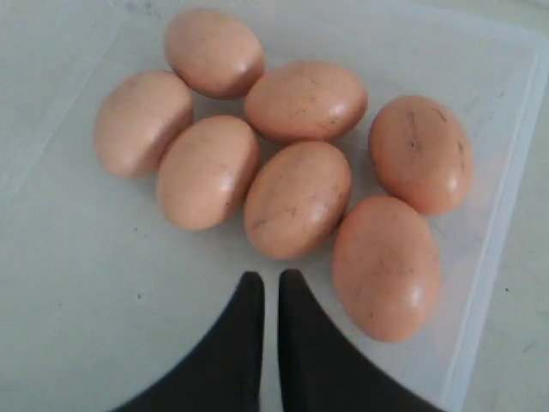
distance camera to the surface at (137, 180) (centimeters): 23
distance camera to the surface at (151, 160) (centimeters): 19
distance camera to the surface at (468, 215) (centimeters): 21
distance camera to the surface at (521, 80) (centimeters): 23
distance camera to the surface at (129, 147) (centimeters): 19
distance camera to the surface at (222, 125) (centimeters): 19
